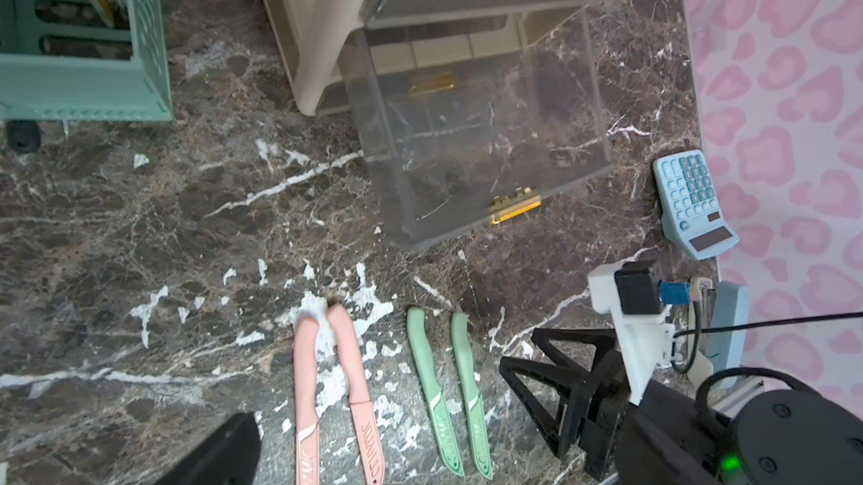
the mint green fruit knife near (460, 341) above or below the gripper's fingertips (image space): Above.
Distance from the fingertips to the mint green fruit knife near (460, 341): 29.3 centimeters.
